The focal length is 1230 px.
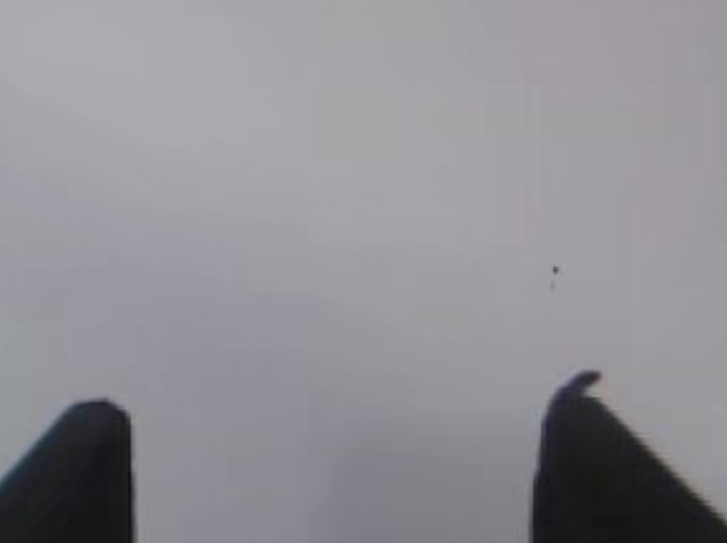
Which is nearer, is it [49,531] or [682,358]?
[49,531]

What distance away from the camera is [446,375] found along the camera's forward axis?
0.285m

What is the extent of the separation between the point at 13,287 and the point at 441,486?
4.18 inches

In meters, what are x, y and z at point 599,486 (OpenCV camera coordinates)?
(0.019, 0.017, 0.101)

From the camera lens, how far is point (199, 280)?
279 millimetres

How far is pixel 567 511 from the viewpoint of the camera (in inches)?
4.25

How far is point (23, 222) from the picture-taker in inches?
10.84

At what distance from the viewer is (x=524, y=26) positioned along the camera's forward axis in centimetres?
28.3

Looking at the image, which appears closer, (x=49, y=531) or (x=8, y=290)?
(x=49, y=531)

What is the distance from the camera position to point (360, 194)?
282 mm

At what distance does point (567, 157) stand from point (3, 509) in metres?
0.209

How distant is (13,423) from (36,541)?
0.637 ft

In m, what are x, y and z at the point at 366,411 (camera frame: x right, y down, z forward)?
(0.000, 0.031, 0.284)

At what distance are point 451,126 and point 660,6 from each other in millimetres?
56

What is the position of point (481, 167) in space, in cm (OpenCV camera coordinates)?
(2.7, -2.4, 28.4)

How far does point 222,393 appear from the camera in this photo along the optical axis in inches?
11.06

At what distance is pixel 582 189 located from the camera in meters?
0.286

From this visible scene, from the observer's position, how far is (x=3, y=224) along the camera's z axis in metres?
0.275

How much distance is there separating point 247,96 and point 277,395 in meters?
0.068

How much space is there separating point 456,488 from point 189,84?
0.110 m
